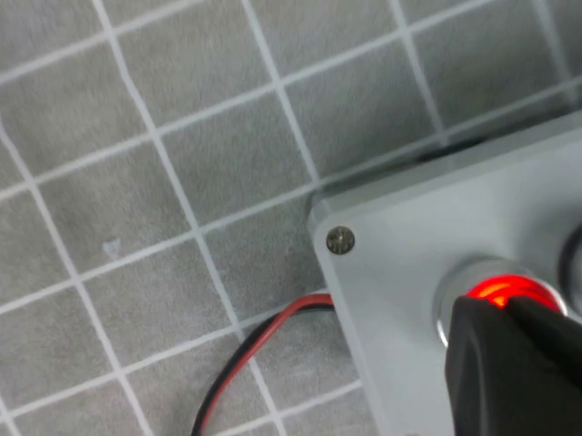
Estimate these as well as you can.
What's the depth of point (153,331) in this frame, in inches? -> Approximately 8.1 in
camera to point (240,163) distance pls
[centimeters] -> Approximately 19.6 cm
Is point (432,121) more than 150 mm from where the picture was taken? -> Yes
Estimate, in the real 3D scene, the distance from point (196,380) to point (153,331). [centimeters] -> Approximately 2.5 cm
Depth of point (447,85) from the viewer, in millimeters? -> Approximately 192 mm
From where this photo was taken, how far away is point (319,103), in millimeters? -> Approximately 193 mm
